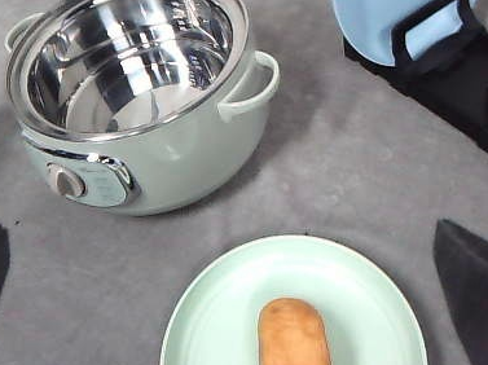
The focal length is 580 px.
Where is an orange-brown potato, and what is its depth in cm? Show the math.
Location: (295, 364)
Endpoints: (260, 357), (329, 353)
Apparent size = √((329 − 260)² + (357 − 353)²) = 69 px
Real size ≈ 4.9 cm
Depth = focal length × real size / apparent size = 580 × 4.9 / 69 = 41.2 cm
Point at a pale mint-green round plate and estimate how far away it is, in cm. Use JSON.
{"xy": [209, 361], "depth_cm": 46.8}
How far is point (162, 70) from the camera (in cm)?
67.1
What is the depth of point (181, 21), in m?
0.64
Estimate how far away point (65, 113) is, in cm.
61.4
